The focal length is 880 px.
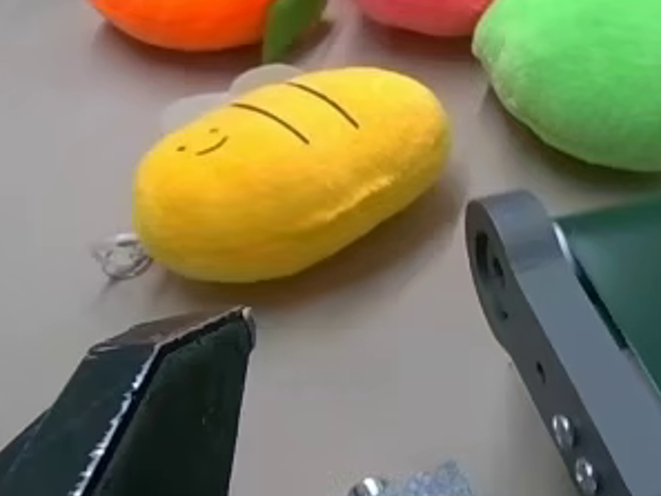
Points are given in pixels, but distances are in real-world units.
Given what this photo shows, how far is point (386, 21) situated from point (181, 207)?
143 millimetres

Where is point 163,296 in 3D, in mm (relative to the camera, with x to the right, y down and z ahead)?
(-53, 16, 293)

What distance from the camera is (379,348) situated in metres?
0.270

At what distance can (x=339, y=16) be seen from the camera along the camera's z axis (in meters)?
0.402

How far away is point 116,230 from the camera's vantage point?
1.044ft

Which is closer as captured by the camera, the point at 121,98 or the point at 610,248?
the point at 610,248

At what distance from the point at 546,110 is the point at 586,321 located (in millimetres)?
125

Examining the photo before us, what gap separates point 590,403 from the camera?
171mm

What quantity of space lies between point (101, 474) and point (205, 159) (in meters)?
0.211

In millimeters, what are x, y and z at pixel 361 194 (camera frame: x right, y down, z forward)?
(10, -16, 270)

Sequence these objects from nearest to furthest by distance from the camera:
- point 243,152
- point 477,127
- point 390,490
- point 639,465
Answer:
point 639,465, point 390,490, point 243,152, point 477,127

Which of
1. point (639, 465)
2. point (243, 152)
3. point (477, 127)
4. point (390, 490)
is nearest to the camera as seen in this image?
point (639, 465)

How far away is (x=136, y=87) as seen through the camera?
0.383m

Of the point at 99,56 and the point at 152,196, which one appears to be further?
the point at 99,56

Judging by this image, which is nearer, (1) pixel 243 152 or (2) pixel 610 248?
(2) pixel 610 248

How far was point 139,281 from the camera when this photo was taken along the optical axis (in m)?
0.299

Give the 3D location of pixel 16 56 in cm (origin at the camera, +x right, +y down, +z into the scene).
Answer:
(-13.4, -8.2, 40.7)

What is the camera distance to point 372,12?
0.363m

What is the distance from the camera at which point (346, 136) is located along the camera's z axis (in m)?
0.272

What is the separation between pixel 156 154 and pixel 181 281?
42mm

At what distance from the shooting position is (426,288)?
0.285 metres

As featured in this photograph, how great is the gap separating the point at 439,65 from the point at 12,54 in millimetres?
186

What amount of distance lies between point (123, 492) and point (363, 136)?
21.6cm
